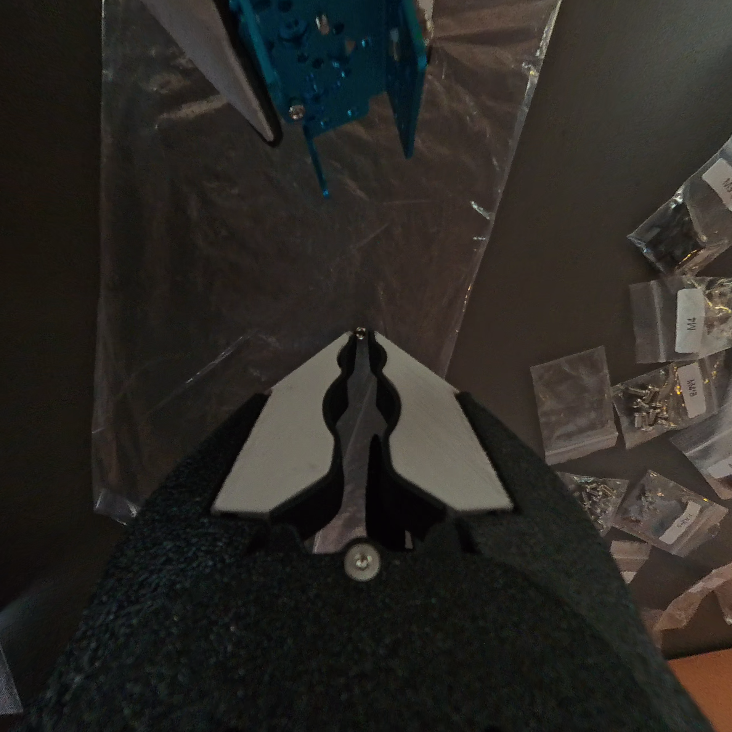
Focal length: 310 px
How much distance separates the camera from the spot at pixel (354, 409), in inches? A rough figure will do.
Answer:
7 inches
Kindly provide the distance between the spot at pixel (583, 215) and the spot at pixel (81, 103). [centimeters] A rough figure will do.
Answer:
23 centimeters
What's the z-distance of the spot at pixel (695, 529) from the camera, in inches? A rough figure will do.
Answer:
7 inches
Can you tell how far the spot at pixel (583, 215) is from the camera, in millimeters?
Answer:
145 millimeters
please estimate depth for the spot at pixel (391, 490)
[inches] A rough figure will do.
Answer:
3 inches
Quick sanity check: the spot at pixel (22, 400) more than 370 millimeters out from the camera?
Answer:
Nope
